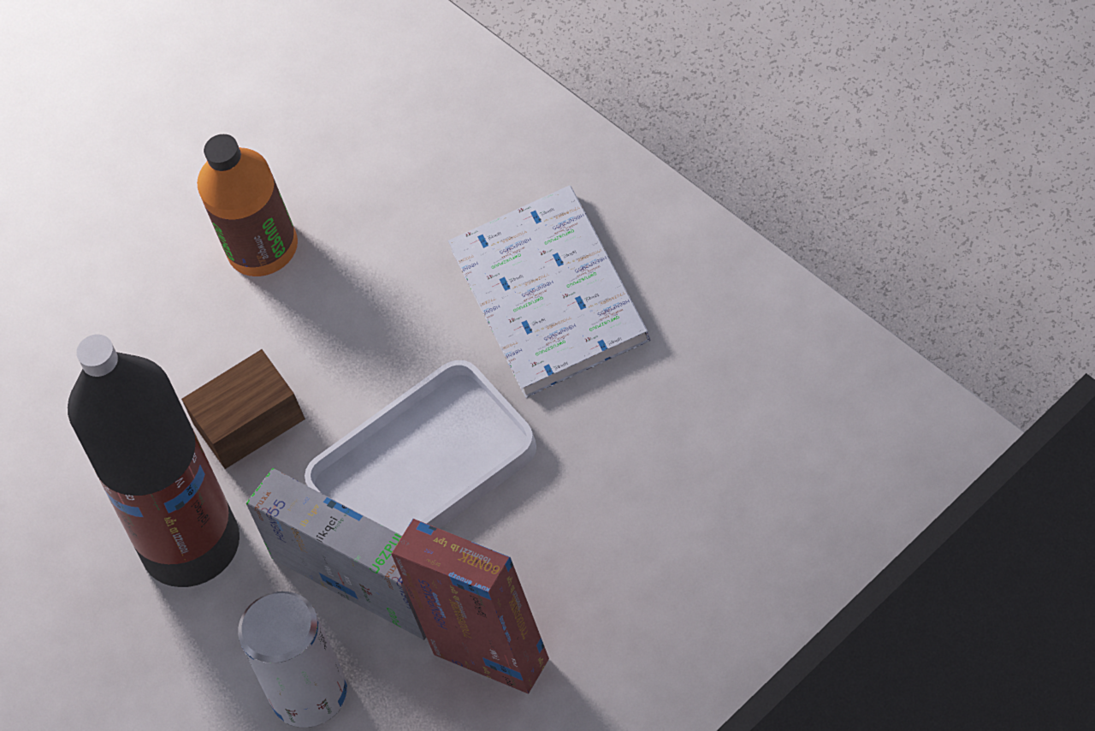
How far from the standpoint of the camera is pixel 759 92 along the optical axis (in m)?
5.02

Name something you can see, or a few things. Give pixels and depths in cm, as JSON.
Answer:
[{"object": "block", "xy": [243, 408], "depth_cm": 403.9}, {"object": "tray", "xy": [427, 451], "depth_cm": 402.9}]

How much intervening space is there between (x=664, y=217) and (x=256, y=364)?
379 millimetres

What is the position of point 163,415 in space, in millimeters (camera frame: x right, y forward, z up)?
(-311, 3817, -41)

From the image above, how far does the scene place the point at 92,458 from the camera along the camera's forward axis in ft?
12.62

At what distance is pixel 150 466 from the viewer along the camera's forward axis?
3844 mm

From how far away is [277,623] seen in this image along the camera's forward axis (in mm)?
3826

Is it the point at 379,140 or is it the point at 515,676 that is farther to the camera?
the point at 379,140

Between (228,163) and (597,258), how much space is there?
329mm

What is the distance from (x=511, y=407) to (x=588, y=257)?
161 mm

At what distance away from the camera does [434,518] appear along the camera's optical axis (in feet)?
13.04

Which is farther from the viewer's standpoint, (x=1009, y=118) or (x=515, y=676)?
(x=1009, y=118)

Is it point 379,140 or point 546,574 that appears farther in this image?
point 379,140

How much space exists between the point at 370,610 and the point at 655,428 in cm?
28.8

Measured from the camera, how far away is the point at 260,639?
3.82 metres

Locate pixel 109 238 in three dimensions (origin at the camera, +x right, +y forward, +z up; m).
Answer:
(-0.392, 4.214, 0.114)

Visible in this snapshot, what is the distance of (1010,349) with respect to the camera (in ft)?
15.71

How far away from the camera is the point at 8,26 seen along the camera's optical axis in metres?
4.36
